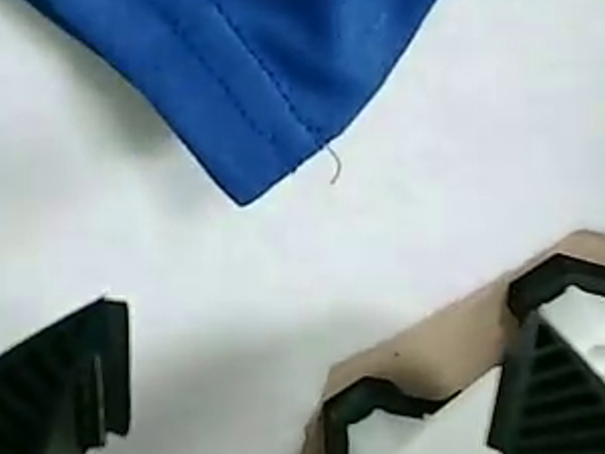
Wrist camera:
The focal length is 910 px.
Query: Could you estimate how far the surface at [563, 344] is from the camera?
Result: The camera is 12.4 cm from the surface at [563, 344].
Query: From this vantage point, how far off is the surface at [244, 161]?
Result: Looks like 15.3 cm.
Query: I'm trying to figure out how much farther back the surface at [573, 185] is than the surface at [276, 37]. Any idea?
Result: It's 6.5 cm farther away.
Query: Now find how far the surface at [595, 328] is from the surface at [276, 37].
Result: Estimated: 11.7 cm.
